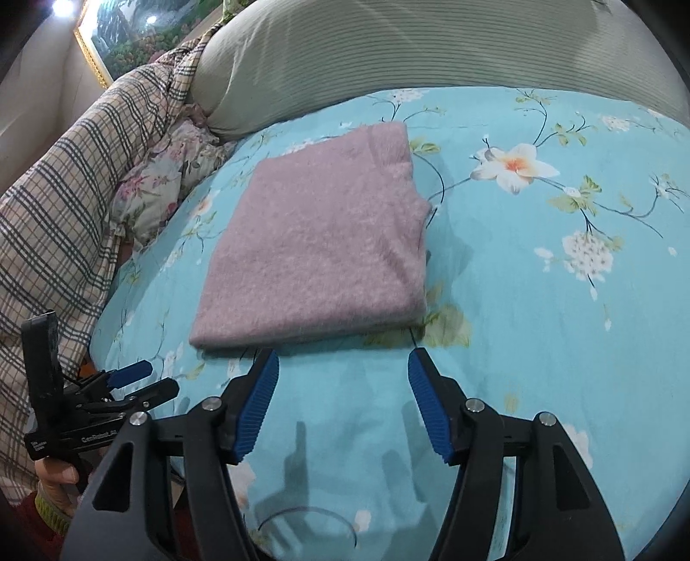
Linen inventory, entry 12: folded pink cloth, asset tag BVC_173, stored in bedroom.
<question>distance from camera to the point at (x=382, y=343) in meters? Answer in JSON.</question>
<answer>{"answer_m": 0.192}</answer>
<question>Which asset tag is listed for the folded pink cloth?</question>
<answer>The asset tag listed for it is BVC_173.</answer>
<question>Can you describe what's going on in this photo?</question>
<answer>A folded, fuzzy pinkish cloth lies on a light blue surface printed with flowers, with a black gripper's two fingers reaching in from the bottom. At the left, a hand holds another black gripper near some plaid fabric. A large pale striped cushion-like shape runs along the back, and part of a framed picture shows at the top left.</answer>
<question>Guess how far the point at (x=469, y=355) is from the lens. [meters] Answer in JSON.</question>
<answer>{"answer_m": 0.156}</answer>
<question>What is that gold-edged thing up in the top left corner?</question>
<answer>A framed picture</answer>
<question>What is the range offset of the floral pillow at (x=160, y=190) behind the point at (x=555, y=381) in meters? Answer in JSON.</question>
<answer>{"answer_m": 0.452}</answer>
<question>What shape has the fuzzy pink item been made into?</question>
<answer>It is folded into a roughly rectangular shape.</answer>
